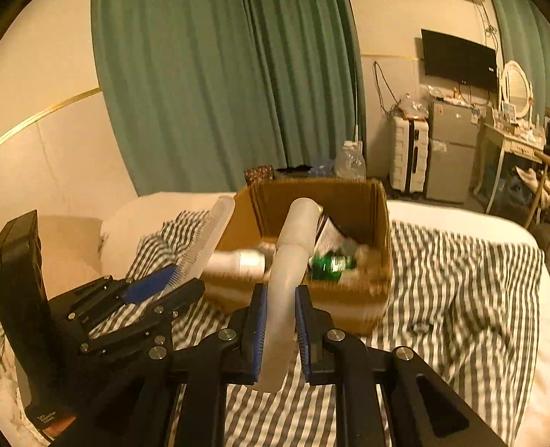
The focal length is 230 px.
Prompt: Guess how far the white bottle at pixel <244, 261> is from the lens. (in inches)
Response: 12.1 inches

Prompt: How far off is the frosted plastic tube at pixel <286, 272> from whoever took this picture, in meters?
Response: 0.119 meters

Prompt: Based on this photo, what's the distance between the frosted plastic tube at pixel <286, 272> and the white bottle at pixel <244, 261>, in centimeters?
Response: 19.6 centimeters

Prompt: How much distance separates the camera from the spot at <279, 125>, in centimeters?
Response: 208.1 centimeters

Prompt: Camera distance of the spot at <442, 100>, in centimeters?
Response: 111.8 centimeters

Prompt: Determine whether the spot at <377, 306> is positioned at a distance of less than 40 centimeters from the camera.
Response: Yes

